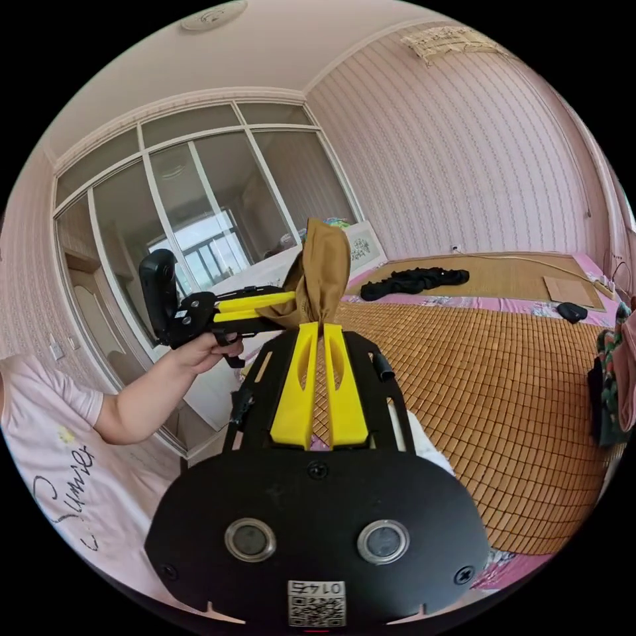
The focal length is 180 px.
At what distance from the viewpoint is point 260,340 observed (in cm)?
132.8

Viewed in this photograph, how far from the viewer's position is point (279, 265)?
145.9 centimetres

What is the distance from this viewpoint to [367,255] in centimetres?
185.9

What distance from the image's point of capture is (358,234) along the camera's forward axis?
1.80 m

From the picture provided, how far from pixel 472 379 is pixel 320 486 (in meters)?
0.68

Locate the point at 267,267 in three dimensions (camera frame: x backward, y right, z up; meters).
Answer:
(-1.421, -0.411, 0.470)

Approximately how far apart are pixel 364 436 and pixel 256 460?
0.04 m

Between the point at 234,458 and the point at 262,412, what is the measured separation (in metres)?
0.02

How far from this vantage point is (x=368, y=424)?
61mm

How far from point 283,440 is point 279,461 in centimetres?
1.2

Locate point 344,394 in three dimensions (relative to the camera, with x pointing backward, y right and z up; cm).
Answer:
(-7.3, 1.1, -2.9)

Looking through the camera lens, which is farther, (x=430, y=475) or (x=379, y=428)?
(x=379, y=428)

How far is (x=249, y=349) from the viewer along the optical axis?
1.29m

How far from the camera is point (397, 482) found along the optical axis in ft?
0.13

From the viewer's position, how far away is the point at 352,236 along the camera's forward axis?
1767 millimetres

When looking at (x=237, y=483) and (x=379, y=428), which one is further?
(x=379, y=428)

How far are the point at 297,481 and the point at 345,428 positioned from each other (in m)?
0.03

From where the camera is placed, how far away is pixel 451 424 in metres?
0.40

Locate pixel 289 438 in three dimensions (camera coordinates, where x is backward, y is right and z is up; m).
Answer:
(-0.058, -0.010, -0.040)
